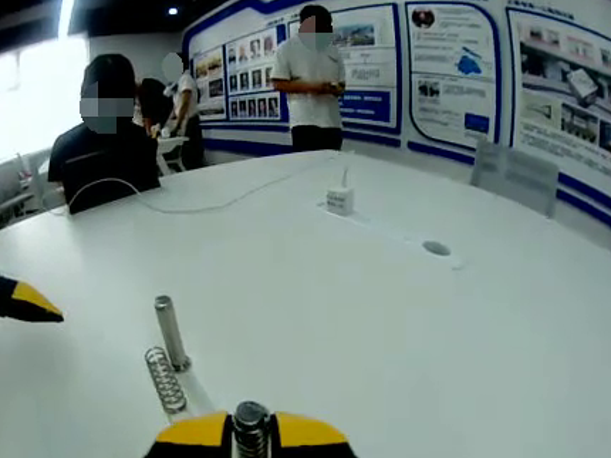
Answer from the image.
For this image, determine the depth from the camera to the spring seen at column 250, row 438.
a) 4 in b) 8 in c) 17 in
a
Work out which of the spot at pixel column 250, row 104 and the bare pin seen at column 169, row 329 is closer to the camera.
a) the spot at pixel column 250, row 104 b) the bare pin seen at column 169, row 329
b
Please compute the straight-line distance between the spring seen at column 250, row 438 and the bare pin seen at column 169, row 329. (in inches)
4 in
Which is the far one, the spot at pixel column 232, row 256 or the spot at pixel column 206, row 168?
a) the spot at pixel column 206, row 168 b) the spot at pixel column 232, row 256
a
